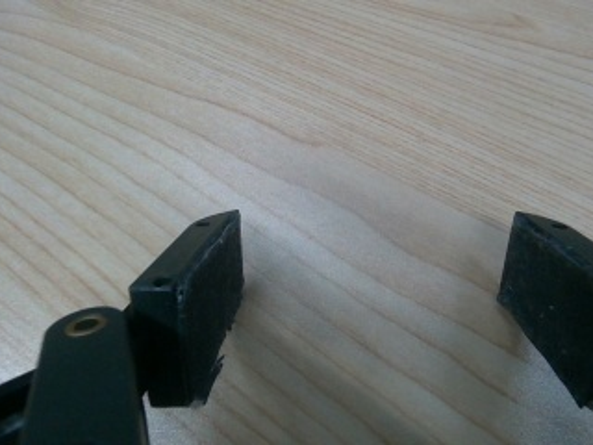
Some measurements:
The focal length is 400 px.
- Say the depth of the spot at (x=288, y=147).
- 5.1 in.
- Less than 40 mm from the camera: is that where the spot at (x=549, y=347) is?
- No.
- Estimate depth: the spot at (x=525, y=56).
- 5.5 in.
